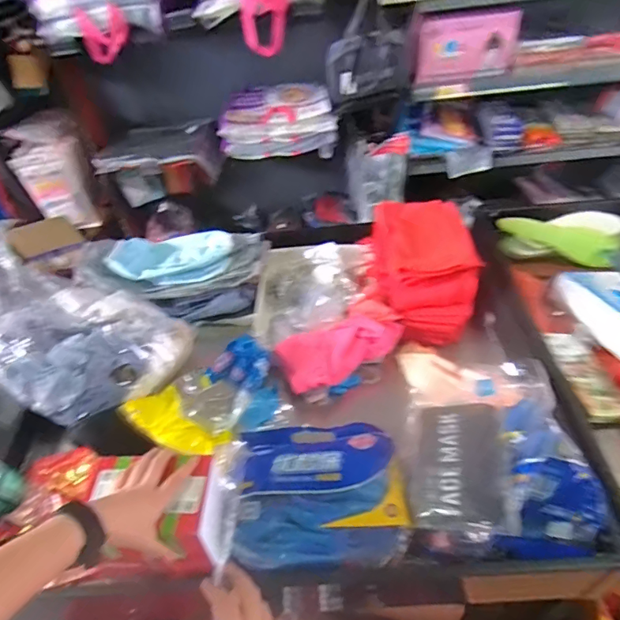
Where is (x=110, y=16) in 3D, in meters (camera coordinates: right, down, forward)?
(-0.591, -0.854, 1.426)

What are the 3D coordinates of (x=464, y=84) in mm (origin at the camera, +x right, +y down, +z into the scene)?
(512, -747, 1676)

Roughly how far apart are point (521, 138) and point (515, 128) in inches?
1.66

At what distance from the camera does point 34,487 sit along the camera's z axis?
2.340ft

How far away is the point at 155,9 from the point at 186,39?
0.912ft

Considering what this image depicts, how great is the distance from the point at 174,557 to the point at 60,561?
6.66 inches

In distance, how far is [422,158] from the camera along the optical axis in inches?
68.48

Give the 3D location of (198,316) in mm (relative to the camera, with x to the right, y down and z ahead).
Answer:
(-260, 18, 1062)

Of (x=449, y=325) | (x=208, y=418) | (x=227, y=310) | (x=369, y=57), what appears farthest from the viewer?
(x=369, y=57)

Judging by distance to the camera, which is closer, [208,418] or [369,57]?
[208,418]

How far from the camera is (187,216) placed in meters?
2.265

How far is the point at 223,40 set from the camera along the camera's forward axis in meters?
1.739

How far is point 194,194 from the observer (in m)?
2.201

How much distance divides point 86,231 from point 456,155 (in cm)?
156.3

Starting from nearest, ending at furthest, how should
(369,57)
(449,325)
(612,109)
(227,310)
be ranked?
(449,325), (227,310), (369,57), (612,109)

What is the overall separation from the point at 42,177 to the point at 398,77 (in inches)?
54.61

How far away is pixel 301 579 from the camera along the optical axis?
94.8 cm

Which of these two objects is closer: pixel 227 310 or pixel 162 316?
pixel 162 316

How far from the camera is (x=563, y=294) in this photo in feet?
3.125

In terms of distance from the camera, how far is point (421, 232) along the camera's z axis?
3.329 ft

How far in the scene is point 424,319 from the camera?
3.012 ft

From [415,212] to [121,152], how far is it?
135.8cm

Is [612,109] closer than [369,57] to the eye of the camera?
No
